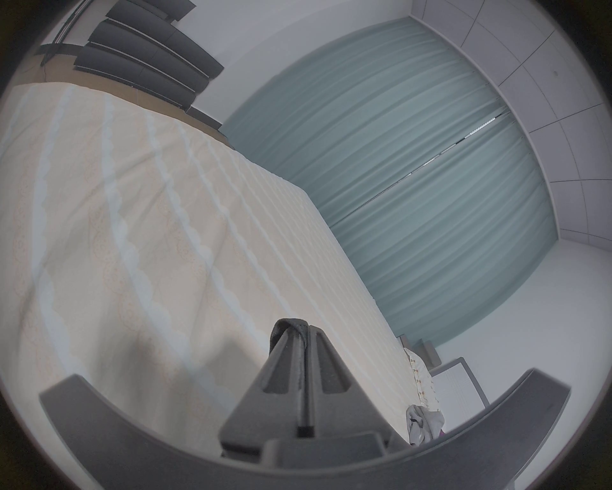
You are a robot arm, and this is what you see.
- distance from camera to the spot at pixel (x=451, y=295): 120 cm.
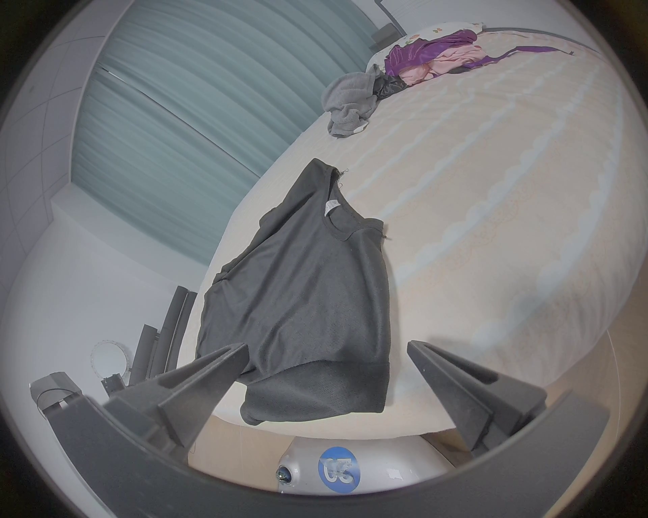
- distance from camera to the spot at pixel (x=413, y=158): 20 cm.
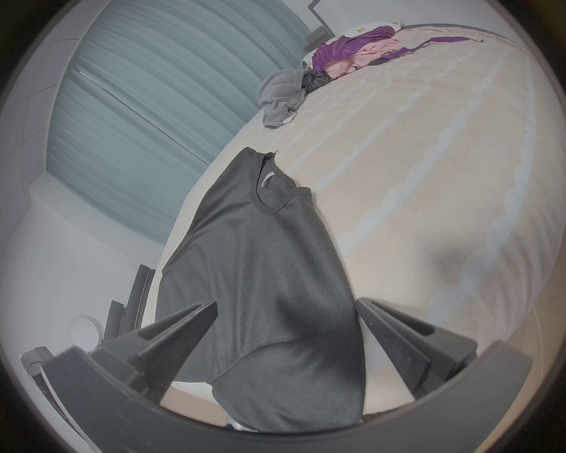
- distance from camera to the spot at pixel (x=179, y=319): 6 cm.
